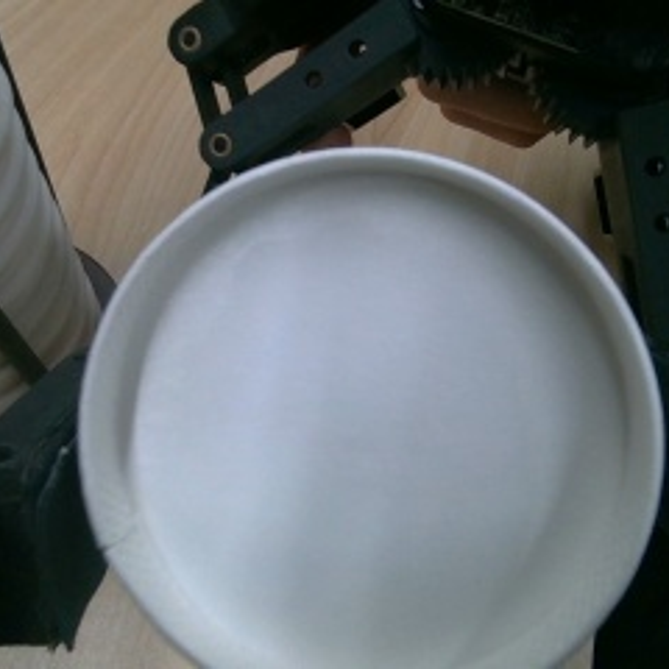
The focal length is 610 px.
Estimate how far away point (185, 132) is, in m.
0.295
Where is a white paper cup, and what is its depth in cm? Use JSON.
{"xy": [372, 425], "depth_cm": 7.4}
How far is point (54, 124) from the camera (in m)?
0.289
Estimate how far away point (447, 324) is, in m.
0.074
